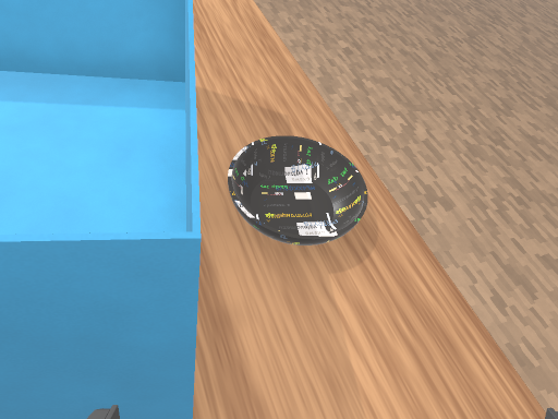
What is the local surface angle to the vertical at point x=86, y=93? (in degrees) 90
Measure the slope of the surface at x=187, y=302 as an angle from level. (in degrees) 90
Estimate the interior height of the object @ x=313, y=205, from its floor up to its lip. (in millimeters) 26
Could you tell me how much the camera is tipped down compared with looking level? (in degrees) 48
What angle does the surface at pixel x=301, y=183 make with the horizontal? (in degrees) 1
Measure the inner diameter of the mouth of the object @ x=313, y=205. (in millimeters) 100
